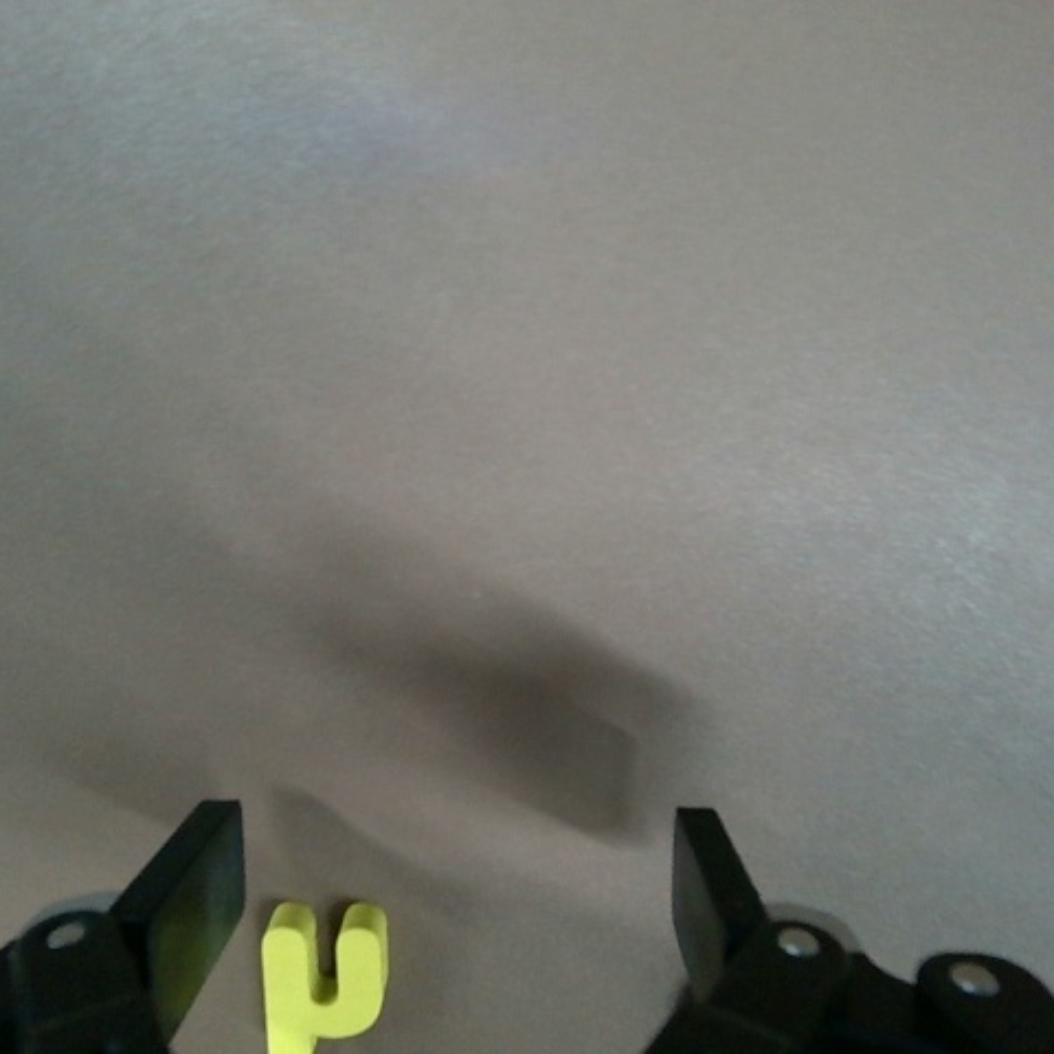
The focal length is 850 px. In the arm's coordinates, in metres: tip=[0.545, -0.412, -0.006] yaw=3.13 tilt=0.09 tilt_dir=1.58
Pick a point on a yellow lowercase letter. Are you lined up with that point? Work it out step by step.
Yellow lowercase letter: at (328, 1015)
Spot straight below the gripper: (459, 851)
Error right in the picture ≈ -0.027 m
Error up in the picture ≈ -0.031 m
Picture right, in the arm's axes = (cos(yaw), sin(yaw)) = (cos(3.13), sin(3.13)) = (-1.000, 0.012)
Picture up, in the arm's axes = (-sin(yaw), cos(yaw)) = (-0.012, -1.000)
Move = error right · picture right + error up · picture up = -0.027 · (-1.000, 0.012) + (-0.031) · (-0.012, -1.000) = (0.027, 0.031) m
Target = tip + move = (0.545, -0.412) + (0.027, 0.031) = (0.572, -0.381) m
Length of the move = √(0.027² + 0.031²) = 0.041 m
Lined up (within 0.02 m)? 0.041 ≥ 0.02, so no
